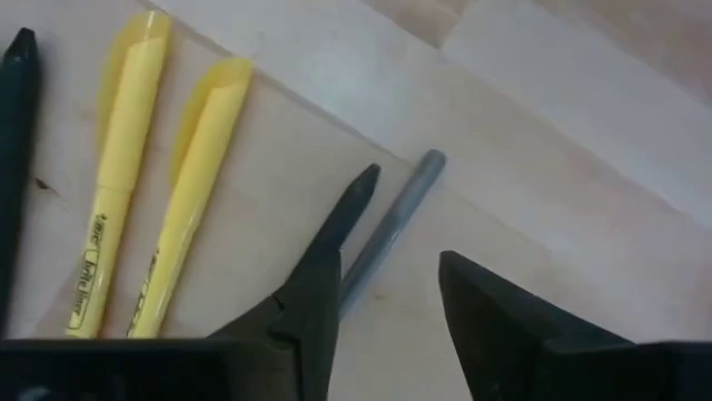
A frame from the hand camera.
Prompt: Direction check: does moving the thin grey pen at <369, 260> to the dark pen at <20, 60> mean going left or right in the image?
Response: Left

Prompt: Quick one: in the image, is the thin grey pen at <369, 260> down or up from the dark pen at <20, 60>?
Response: Down

